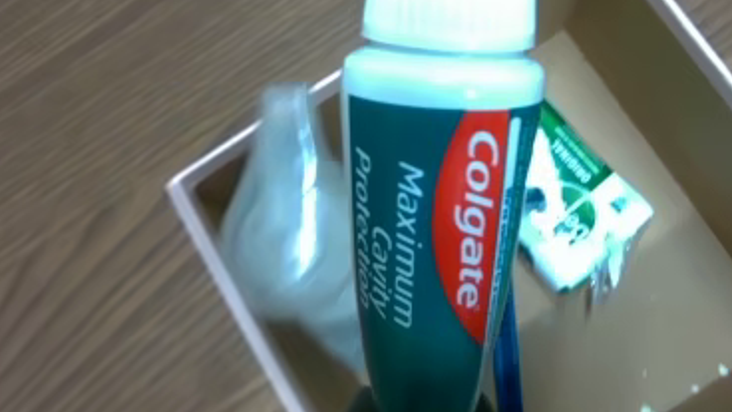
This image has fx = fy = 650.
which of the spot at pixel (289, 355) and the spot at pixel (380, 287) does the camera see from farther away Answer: Of the pair the spot at pixel (289, 355) and the spot at pixel (380, 287), the one farther out is the spot at pixel (289, 355).
